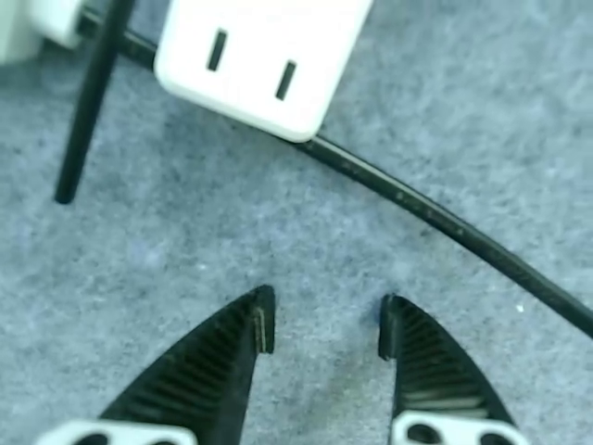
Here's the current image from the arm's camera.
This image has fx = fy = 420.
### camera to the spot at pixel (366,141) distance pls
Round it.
The distance between the lens and the spot at pixel (366,141) is 10 centimeters.

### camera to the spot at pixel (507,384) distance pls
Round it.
The distance between the lens and the spot at pixel (507,384) is 13 centimeters.

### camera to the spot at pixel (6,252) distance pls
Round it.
The distance between the lens and the spot at pixel (6,252) is 12 centimeters.

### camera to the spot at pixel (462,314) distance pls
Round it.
The distance between the lens and the spot at pixel (462,314) is 12 centimeters.

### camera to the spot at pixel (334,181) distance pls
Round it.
The distance between the lens and the spot at pixel (334,181) is 11 centimeters.

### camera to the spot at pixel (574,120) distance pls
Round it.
The distance between the lens and the spot at pixel (574,120) is 10 centimeters.

